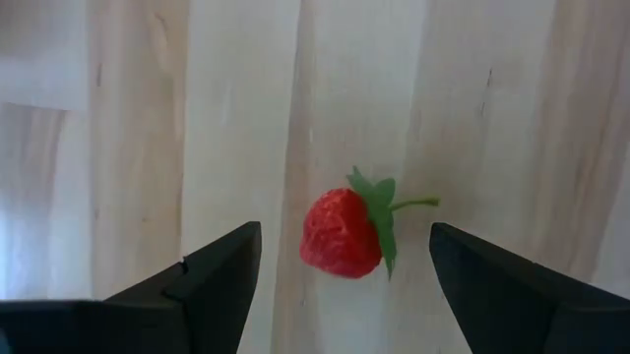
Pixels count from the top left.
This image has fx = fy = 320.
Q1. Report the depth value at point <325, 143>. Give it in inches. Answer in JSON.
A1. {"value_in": 5.2}

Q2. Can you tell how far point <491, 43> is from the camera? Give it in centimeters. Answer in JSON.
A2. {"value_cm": 12.1}

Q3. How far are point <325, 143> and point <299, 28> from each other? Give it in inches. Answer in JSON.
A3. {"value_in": 1.8}

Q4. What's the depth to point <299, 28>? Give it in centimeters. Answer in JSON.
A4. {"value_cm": 12.6}

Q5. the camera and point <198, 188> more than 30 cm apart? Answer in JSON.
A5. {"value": false}

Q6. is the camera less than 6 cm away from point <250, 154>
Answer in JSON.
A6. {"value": false}

